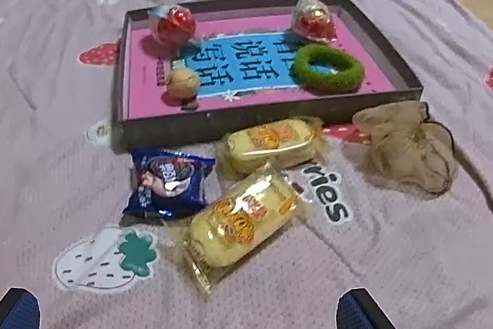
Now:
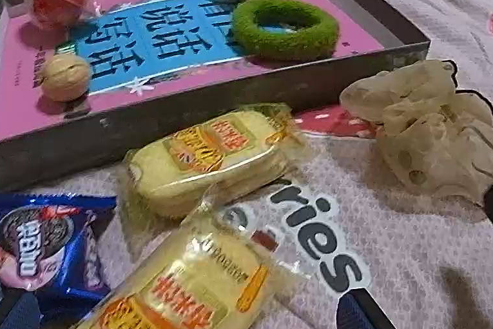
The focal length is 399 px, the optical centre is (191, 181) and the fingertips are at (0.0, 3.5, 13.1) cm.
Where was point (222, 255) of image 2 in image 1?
[274, 186]
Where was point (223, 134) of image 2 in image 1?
[281, 131]
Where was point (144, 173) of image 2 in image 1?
[235, 145]
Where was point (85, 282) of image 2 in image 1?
[198, 197]
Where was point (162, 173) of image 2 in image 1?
[245, 147]
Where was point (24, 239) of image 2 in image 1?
[164, 171]
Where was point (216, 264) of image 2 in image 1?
[271, 189]
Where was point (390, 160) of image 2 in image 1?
[375, 158]
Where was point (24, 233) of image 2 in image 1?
[164, 169]
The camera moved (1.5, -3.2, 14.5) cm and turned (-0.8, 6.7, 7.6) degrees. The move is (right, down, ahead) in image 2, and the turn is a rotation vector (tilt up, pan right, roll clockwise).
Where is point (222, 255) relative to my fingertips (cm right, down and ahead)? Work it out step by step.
Match in image 1: (274, 186)
Lens distortion: small
Without the rotation = (274, 186) rotated by (0.8, -6.7, -7.6) degrees = (226, 173)
Parallax in y = 173 - 255 = -82 px
Pixels from centre = 173 - 181 = -8 px
Depth = (focal length * move down - pixels from centre * move ahead) / parallax = (399 * (-3.2) - (-8) * 14.5) / (-82) = (-1276.8 - (-116)) / (-82) = -1160.8 / (-82) = 14.2 cm
Right of the camera = (x - centre x) * depth / focal length = (222 - 191) * 14.2 / 399 = 1.1 cm
Down from the camera = (y - centre y) * depth / focal length = (255 - 181) * 14.2 / 399 = 2.6 cm
From the fingertips = (right, down, depth) - fingertips = (1.1, 2.6, 14.2) - (0.0, 3.5, 13.1) = (1.1, -0.9, 1.1) cm
Between the fingers? maybe
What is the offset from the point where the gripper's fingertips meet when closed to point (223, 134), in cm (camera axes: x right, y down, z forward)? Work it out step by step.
Match in image 1: (281, 131)
Lens distortion: too large to triangulate
Depth: about 19.3 cm
Right of the camera = (x - centre x) * depth / focal length = (223 - 191) * 19.3 / 399 = 1.5 cm
Down from the camera = (y - centre y) * depth / focal length = (134 - 181) * 19.3 / 399 = -2.3 cm
From the fingertips = (right, down, depth) - fingertips = (1.5, -2.3, 19.3) - (0.0, 3.5, 13.1) = (1.5, -5.8, 6.2) cm
Between the fingers? no
